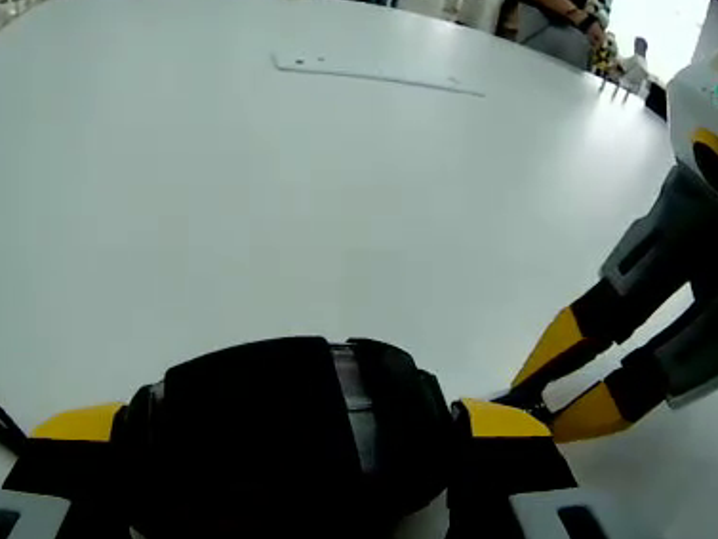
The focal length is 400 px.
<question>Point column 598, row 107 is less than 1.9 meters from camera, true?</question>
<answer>yes</answer>
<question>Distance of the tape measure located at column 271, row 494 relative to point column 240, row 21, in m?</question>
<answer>0.667 meters</answer>
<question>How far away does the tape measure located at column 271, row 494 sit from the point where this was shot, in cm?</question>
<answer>6.6 centimeters</answer>
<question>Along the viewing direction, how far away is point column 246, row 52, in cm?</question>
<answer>43.3 centimeters</answer>
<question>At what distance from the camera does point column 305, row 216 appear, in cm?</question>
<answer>24.7 centimeters</answer>
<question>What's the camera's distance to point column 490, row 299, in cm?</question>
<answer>23.9 centimeters</answer>
